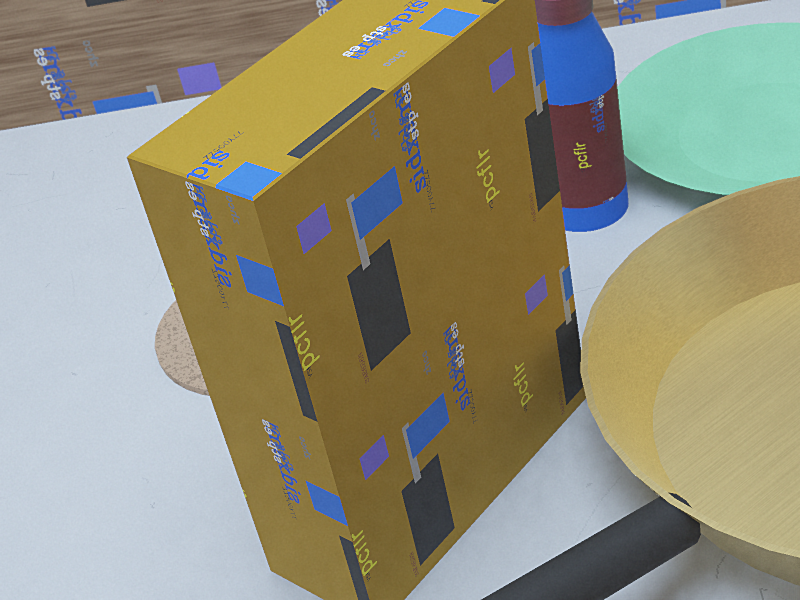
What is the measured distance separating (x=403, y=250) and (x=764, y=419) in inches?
7.80

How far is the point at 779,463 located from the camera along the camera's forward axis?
603 millimetres

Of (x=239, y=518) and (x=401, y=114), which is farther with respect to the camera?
(x=239, y=518)

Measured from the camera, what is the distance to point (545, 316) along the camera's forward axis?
1.997 feet

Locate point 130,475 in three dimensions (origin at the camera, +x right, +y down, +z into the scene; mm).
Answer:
(-123, 80, 672)

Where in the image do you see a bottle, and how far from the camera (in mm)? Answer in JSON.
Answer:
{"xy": [583, 114], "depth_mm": 711}

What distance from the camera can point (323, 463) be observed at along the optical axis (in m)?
0.523

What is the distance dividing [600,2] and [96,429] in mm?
674

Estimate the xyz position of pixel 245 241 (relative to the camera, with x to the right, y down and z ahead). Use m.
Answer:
(-0.049, -0.019, 0.467)

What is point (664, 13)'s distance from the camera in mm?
1223

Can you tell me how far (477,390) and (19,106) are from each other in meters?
0.794

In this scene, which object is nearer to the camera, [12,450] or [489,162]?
[489,162]

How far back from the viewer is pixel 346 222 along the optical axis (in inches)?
19.24

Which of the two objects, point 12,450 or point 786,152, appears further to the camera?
point 786,152

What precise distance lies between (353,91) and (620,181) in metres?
0.287

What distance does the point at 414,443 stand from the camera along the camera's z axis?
559mm

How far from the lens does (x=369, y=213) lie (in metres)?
0.497

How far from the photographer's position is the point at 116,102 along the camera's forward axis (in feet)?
4.143
